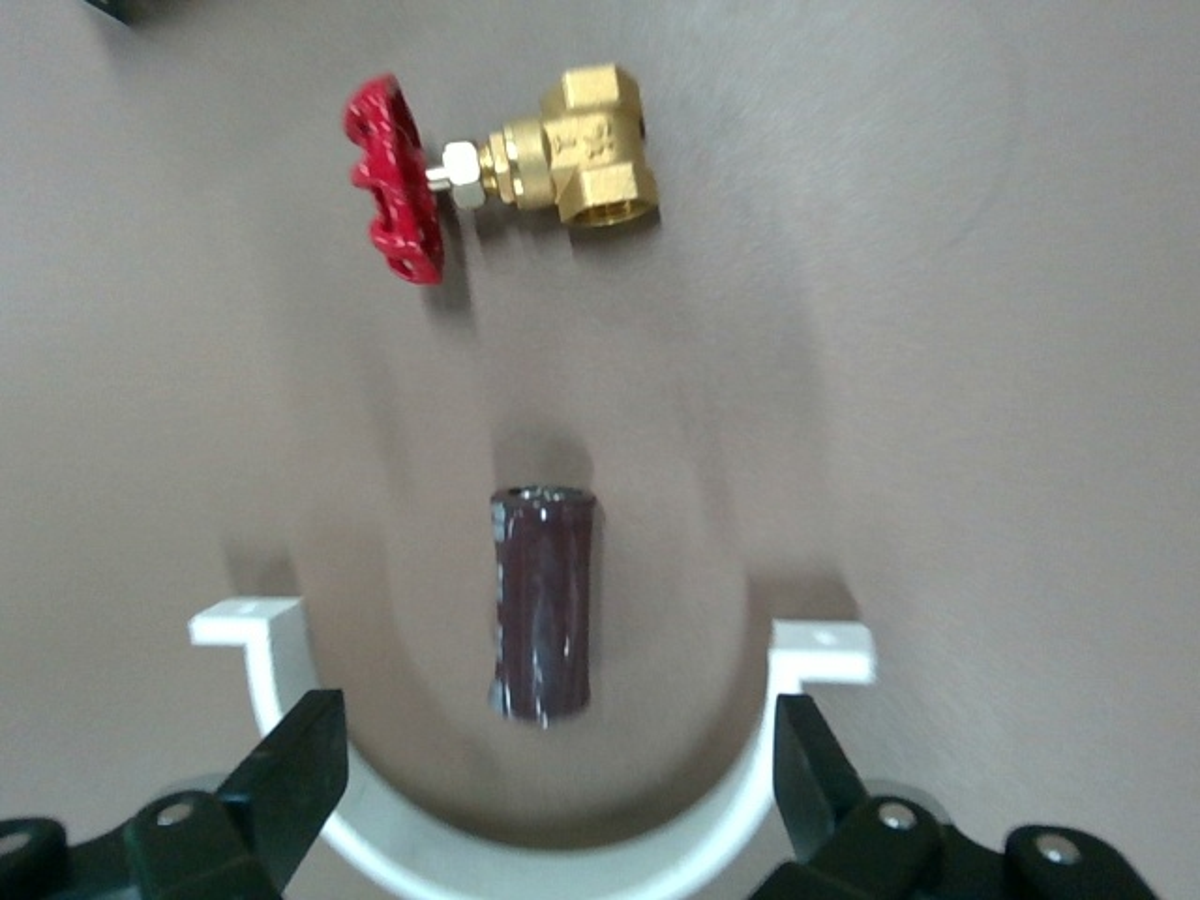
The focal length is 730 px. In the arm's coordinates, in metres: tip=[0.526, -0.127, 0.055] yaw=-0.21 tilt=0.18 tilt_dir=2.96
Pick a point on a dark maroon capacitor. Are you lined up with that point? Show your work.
Dark maroon capacitor: at (546, 600)
Where the gripper would land: (607, 644)
Error right in the image: about -0.012 m
Error up in the image: about 0.020 m
Image right, in the arm's axes = (cos(yaw), sin(yaw)) = (cos(-0.21), sin(-0.21)) = (0.978, -0.208)
Image up, in the arm's axes = (-sin(yaw), cos(yaw)) = (0.208, 0.978)
Move = error right * image right + error up * image up = -0.012 * (0.978, -0.208) + 0.020 * (0.208, 0.978) = (-0.008, 0.022) m
Goal = tip + move = (0.526, -0.127) + (-0.008, 0.022) = (0.518, -0.105) m
Length of the move = sqrt((-0.008)^2 + 0.022^2) = 0.023 m
Lined up (within 0.02 m)? 0.023 >= 0.02, so no
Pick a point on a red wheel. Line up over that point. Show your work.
Red wheel: at (392, 177)
Where the gripper would land: (607, 644)
Error right in the image: about -0.041 m
Error up in the image: about 0.128 m
Image right, in the arm's axes = (cos(yaw), sin(yaw)) = (cos(-0.21), sin(-0.21)) = (0.978, -0.208)
Image up, in the arm's axes = (-sin(yaw), cos(yaw)) = (0.208, 0.978)
Move = error right * image right + error up * image up = -0.041 * (0.978, -0.208) + 0.128 * (0.208, 0.978) = (-0.013, 0.134) m
Goal = tip + move = (0.526, -0.127) + (-0.013, 0.134) = (0.513, 0.007) m
Length of the move = sqrt((-0.013)^2 + 0.134^2) = 0.135 m
Already lined up (within 0.02 m)? 0.135 >= 0.02, so no
